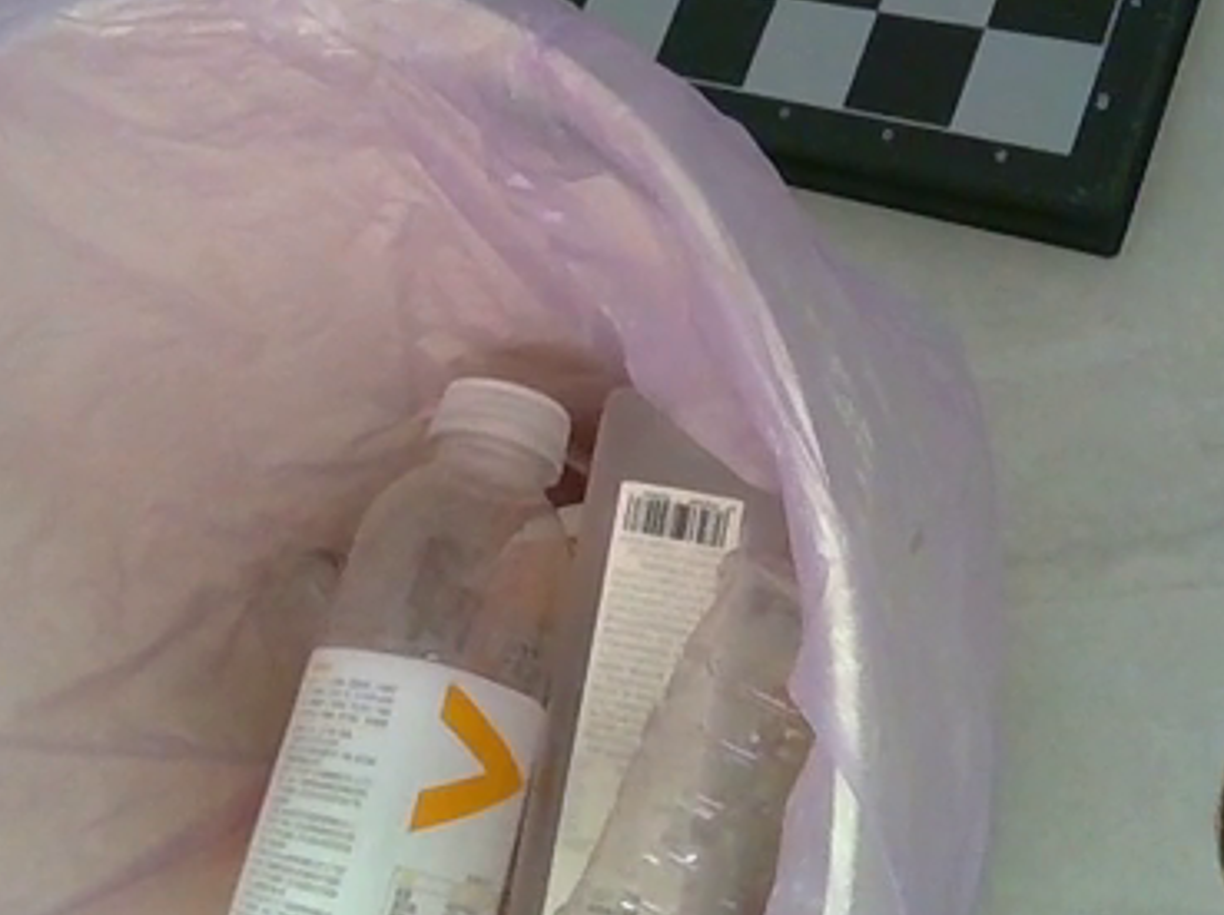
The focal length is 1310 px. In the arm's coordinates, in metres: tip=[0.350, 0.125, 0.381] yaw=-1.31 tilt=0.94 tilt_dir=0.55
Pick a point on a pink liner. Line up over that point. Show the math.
Pink liner: at (167, 260)
Spot straight below the gripper: (795, 818)
Gap right in the picture: about -0.161 m
Gap up in the picture: about 0.135 m
Picture right, in the arm's axes = (cos(yaw), sin(yaw)) = (cos(-1.31), sin(-1.31)) = (0.258, -0.966)
Picture up, in the arm's axes = (-sin(yaw), cos(yaw)) = (0.966, 0.258)
Move = gap right * picture right + gap up * picture up = -0.161 * (0.258, -0.966) + 0.135 * (0.966, 0.258) = (0.089, 0.190) m
New position = tip + move = (0.350, 0.125) + (0.089, 0.190) = (0.439, 0.315) m
Length of the move = sqrt(0.089^2 + 0.190^2) = 0.210 m
Lined up to begin with (within 0.02 m)? 0.210 >= 0.02, so no
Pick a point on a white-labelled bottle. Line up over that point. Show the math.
White-labelled bottle: at (399, 790)
Spot straight below the gripper: (795, 818)
Gap right in the picture: about -0.128 m
Gap up in the picture: about 0.013 m
Picture right, in the arm's axes = (cos(yaw), sin(yaw)) = (cos(-1.31), sin(-1.31)) = (0.258, -0.966)
Picture up, in the arm's axes = (-sin(yaw), cos(yaw)) = (0.966, 0.258)
Move = gap right * picture right + gap up * picture up = -0.128 * (0.258, -0.966) + 0.013 * (0.966, 0.258) = (-0.020, 0.127) m
New position = tip + move = (0.350, 0.125) + (-0.020, 0.127) = (0.330, 0.252) m
Length of the move = sqrt((-0.020)^2 + 0.127^2) = 0.129 m
Lined up to begin with (within 0.02 m)? 0.129 >= 0.02, so no
